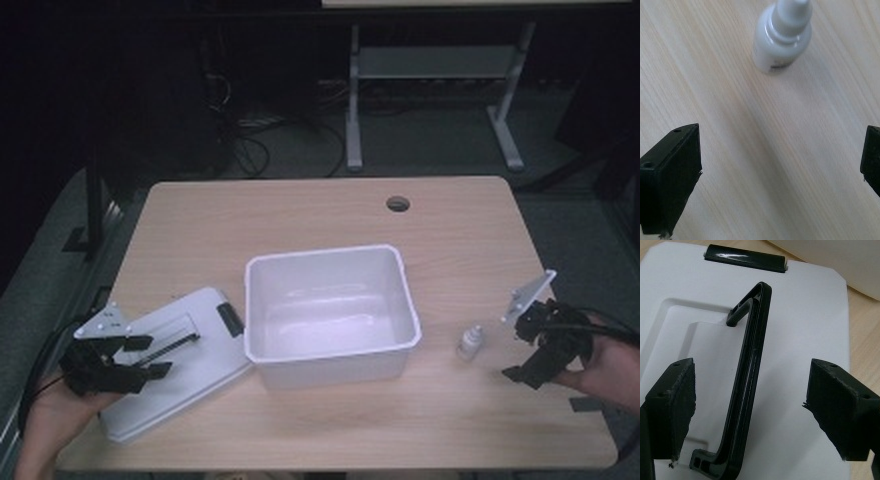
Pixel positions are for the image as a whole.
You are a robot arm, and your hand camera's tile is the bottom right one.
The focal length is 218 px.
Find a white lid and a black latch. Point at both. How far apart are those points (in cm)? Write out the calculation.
White lid: at (811, 315), depth ≈ 17.0 cm
Black latch: at (746, 257), depth ≈ 18.6 cm
Gap across the image ≈ 7.3 cm
Depth gap = 18.6 − 17.0 = 1.6 cm
Distance = √(gap across the image² + depth gap²) = √(7.3² + 1.6²) = 7.5 cm
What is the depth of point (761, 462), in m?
0.132
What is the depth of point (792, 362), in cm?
15.6
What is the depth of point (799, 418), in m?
0.142
